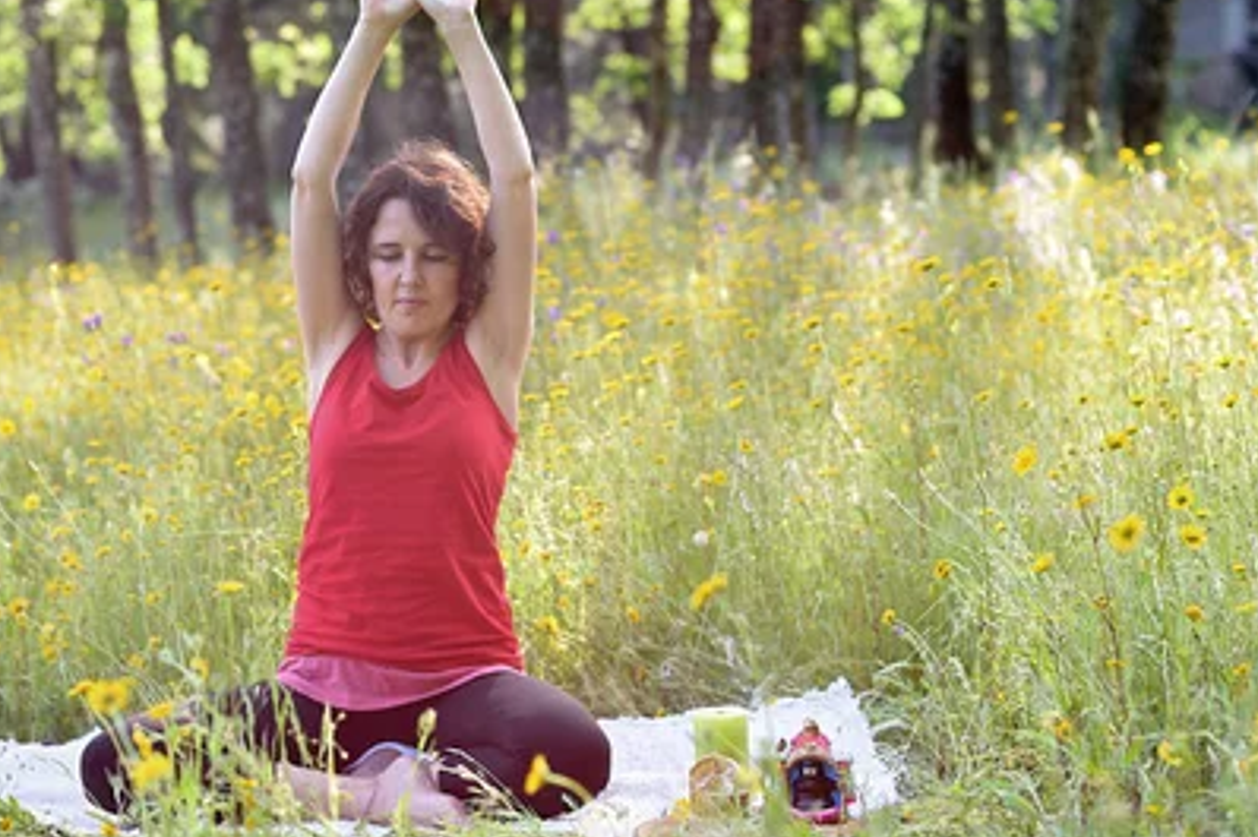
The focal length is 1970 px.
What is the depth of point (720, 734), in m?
3.910
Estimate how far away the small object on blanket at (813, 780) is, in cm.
396.3
